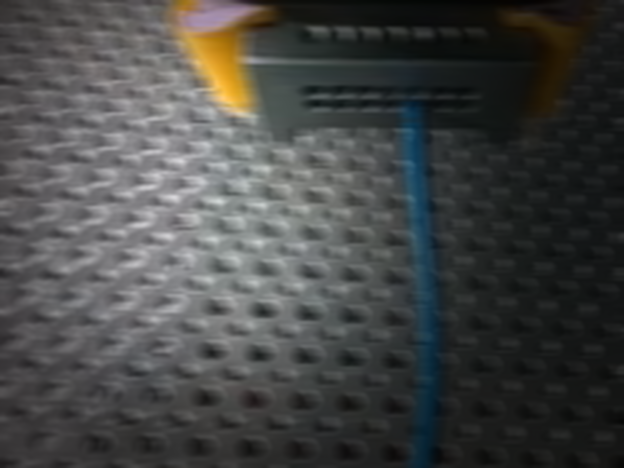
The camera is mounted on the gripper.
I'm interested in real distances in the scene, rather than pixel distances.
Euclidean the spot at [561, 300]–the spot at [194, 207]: 179 mm
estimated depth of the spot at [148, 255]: 373 mm
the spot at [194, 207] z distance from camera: 385 mm
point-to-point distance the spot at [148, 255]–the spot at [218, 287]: 35 mm
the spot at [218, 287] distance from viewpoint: 367 mm
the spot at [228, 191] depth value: 394 mm
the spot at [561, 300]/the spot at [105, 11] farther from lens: The spot at [105, 11]
